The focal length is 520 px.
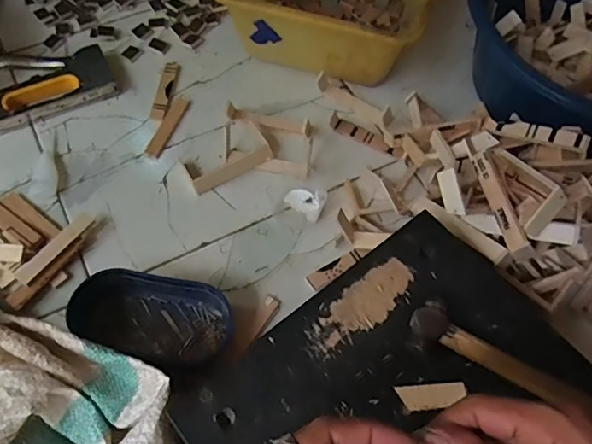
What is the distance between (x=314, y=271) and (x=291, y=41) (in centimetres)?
29.9

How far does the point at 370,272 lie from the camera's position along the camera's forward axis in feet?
1.439

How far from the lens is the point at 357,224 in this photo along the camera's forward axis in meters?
0.596

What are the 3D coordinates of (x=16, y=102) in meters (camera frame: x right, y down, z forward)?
(-0.344, -0.147, 0.641)

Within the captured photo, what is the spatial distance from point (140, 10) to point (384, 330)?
58.9 centimetres

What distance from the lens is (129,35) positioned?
72.5 centimetres

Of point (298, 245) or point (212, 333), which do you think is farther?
point (298, 245)

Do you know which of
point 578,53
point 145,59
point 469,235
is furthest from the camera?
point 145,59

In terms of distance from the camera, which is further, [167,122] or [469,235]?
[167,122]

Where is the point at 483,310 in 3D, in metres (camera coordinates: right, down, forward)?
(0.155, 0.073, 0.429)

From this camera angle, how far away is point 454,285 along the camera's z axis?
440 millimetres

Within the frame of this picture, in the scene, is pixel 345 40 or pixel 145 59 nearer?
pixel 345 40

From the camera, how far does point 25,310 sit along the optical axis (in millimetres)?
532

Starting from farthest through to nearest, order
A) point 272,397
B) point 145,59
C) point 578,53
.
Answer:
point 145,59, point 578,53, point 272,397

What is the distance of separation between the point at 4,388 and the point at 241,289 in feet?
0.788

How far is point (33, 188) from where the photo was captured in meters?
0.607

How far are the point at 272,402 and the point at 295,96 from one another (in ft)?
1.399

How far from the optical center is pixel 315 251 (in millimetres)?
587

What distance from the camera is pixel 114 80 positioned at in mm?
673

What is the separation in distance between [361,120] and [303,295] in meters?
0.257

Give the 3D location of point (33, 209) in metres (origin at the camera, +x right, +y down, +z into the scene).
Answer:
(-0.298, -0.014, 0.593)

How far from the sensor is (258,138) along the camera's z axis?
0.636m

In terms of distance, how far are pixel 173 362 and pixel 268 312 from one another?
106 mm
